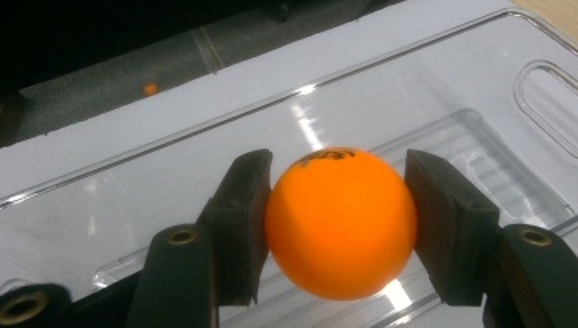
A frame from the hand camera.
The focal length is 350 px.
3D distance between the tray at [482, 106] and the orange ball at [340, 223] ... 7.4 inches
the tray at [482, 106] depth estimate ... 8.5 inches
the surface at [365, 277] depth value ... 3.0 inches
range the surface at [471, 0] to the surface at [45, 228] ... 13.3 inches
